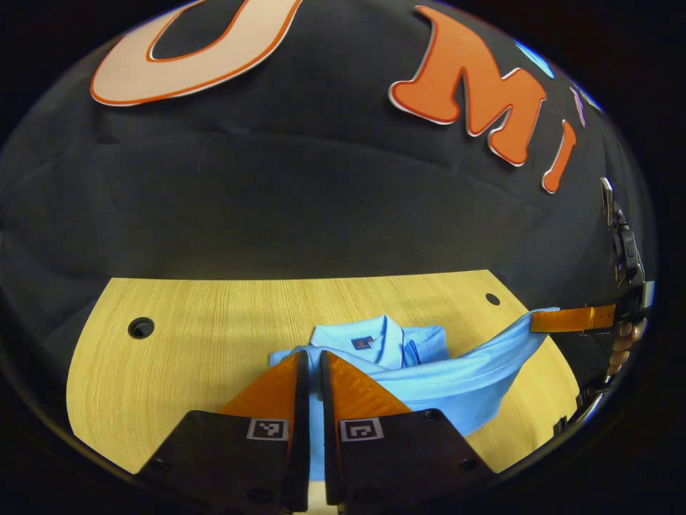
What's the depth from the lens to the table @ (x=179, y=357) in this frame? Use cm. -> Close to 26.6 cm.
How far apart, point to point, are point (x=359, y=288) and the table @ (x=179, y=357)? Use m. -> Around 0.407 m.
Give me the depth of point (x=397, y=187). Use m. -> Depth: 0.353 m.
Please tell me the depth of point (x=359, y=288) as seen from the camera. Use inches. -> About 20.5 in from the camera.
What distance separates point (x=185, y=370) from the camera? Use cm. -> 25.1 cm.
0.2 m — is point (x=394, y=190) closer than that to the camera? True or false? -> False.
